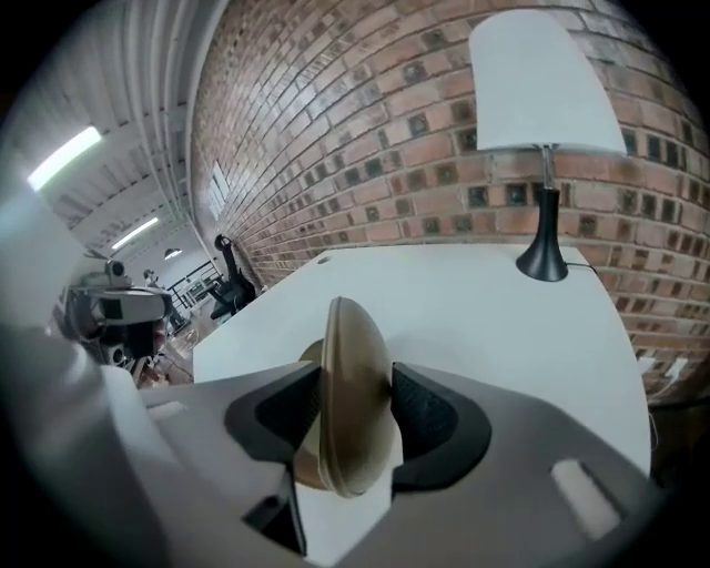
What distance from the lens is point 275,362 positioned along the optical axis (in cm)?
24.5

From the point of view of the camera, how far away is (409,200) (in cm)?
39.2

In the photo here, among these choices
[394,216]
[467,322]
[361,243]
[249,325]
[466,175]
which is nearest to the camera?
[467,322]

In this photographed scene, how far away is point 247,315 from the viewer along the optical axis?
424 mm

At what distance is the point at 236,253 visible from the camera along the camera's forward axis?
189.2 cm

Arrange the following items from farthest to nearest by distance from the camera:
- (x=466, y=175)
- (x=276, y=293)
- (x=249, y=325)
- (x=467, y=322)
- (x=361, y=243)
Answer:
(x=361, y=243) → (x=276, y=293) → (x=249, y=325) → (x=466, y=175) → (x=467, y=322)

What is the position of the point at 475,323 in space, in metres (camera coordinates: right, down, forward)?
(0.155, 0.054, 0.192)

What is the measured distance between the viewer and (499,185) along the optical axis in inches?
9.90

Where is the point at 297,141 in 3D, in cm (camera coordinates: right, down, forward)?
(-20.5, -48.7, 46.3)

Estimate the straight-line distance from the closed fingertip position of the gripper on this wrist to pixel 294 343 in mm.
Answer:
202

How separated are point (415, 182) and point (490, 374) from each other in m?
0.40

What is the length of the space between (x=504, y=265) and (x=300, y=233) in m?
0.78

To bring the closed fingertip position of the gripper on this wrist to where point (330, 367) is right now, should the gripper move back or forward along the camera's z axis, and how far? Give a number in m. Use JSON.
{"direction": "back", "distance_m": 0.027}

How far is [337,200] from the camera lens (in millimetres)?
525

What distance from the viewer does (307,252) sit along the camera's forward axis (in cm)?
81.9

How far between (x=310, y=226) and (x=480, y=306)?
0.67 metres

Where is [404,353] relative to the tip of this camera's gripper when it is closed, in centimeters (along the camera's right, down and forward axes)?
(6.6, 3.6, 9.1)

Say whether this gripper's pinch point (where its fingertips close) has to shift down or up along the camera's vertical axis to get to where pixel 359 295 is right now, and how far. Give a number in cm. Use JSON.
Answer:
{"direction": "up", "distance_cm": 2.6}

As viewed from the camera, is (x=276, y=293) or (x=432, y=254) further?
(x=276, y=293)

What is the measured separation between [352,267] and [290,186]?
1.550 ft

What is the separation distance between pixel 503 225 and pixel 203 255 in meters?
5.37

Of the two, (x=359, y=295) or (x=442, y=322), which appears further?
(x=359, y=295)

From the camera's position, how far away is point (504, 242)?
30.4 centimetres

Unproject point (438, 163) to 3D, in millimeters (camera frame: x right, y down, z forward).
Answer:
(177, -259, 301)

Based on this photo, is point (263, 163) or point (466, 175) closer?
point (466, 175)

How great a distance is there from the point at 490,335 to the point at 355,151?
503mm

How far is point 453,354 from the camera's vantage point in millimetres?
172
